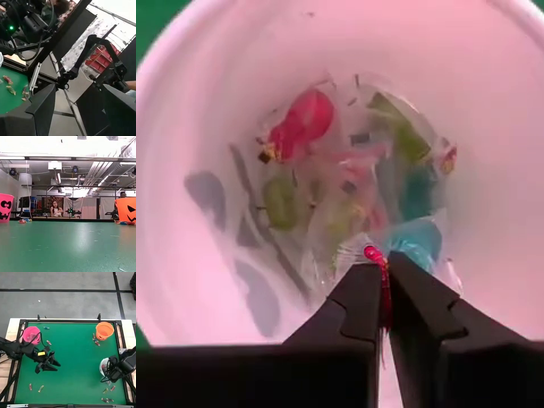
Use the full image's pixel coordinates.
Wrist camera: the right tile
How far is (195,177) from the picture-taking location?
0.151 metres

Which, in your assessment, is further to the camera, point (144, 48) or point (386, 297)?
point (144, 48)

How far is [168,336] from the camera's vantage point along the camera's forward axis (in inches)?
4.63

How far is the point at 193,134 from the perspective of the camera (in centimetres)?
13.8

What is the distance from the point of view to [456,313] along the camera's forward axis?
6.7 cm

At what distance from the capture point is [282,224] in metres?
0.199

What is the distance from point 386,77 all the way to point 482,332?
0.146 meters

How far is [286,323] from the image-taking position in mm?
172

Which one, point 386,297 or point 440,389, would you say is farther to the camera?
point 386,297

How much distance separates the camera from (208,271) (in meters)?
0.153

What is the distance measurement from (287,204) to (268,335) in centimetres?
6.9

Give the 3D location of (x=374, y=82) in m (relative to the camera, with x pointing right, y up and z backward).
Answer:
(0.018, 0.062, -0.186)

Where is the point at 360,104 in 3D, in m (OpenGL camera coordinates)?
(0.011, 0.051, -0.190)

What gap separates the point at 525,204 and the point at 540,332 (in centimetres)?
4.7

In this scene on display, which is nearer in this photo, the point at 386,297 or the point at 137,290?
the point at 386,297

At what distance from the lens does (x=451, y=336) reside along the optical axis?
59 millimetres
